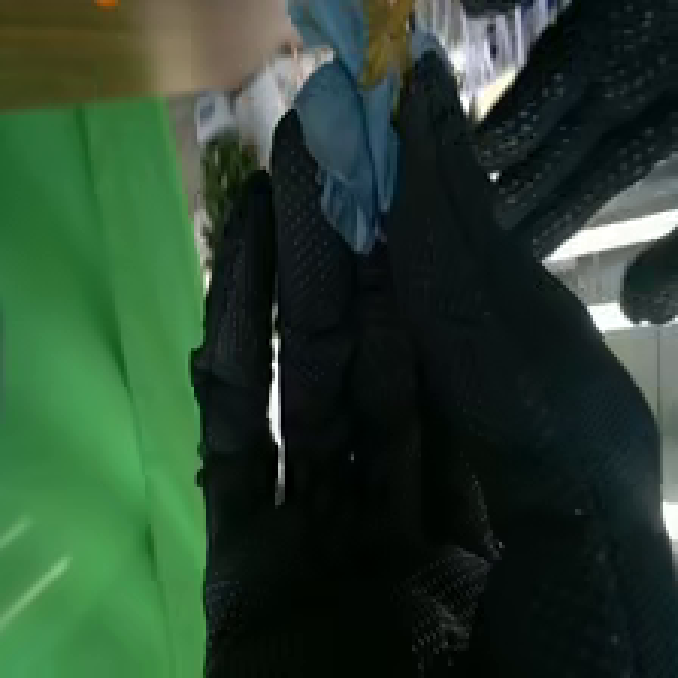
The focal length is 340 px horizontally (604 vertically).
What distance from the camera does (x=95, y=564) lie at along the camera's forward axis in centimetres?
107.6

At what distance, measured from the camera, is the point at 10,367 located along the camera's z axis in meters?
0.93

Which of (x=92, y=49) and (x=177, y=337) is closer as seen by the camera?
(x=92, y=49)

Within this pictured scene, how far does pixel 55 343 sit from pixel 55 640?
0.50m

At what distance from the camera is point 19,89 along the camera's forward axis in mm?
289

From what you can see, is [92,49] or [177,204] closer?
[92,49]

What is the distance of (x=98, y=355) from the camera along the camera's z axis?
1067mm

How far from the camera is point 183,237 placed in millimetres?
1211

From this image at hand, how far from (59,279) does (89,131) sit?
0.27m

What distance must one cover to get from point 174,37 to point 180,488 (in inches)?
43.19

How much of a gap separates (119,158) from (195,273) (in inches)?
11.97

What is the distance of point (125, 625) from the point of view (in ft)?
3.75

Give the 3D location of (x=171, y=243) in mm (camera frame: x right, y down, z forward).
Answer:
(-596, -183, 1186)

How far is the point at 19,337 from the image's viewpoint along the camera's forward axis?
94.2 cm

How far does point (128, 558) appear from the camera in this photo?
1.14 m

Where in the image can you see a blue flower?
(352,140)

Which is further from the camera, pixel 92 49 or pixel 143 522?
pixel 143 522

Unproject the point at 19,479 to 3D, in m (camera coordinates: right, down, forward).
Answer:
(-0.897, 0.224, 0.945)
